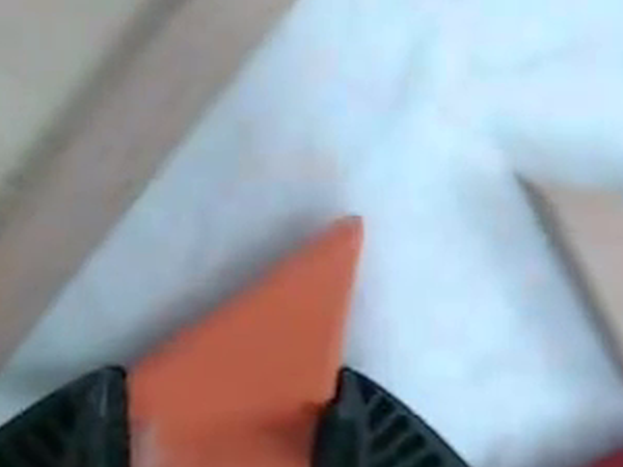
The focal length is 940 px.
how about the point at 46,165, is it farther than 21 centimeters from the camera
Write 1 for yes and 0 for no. 0
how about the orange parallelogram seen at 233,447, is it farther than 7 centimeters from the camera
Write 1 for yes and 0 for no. 1
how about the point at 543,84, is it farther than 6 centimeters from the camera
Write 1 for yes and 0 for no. 1
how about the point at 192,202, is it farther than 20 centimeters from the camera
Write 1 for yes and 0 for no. 0
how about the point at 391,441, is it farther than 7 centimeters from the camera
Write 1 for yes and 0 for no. 1
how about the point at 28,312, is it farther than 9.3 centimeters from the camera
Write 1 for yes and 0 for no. 1
